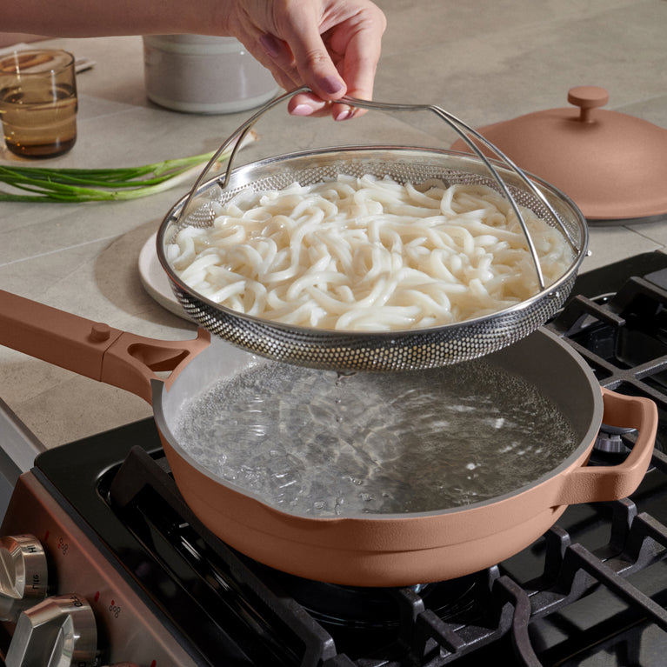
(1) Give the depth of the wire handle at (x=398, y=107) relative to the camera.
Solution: 29.1 in or so.
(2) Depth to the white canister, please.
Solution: About 55.8 in from the camera.
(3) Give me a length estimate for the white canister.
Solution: Roughly 5.7 in.
